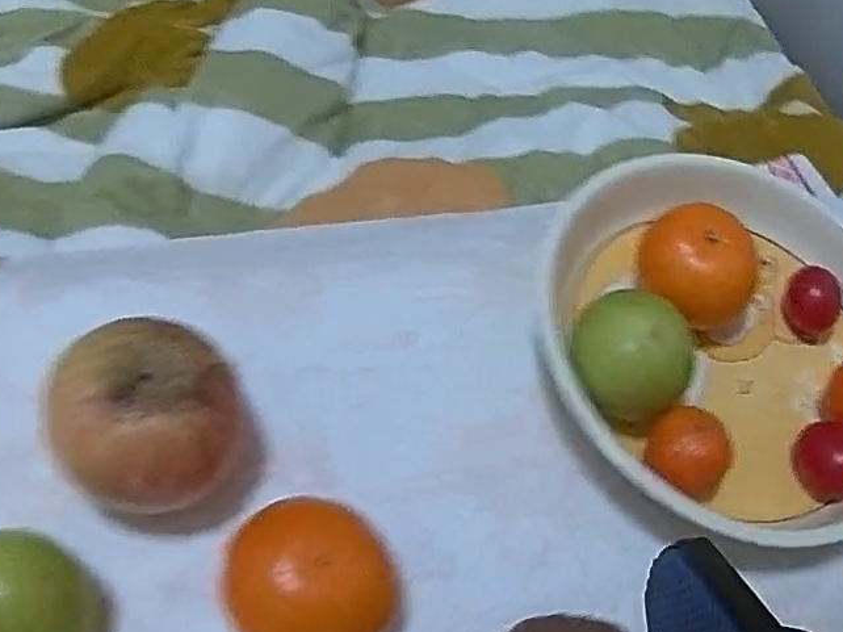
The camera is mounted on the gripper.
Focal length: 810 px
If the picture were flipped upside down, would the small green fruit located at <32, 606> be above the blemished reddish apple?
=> yes
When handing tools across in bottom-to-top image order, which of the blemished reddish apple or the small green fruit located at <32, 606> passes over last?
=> the blemished reddish apple
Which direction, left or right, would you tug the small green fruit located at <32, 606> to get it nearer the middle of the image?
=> right
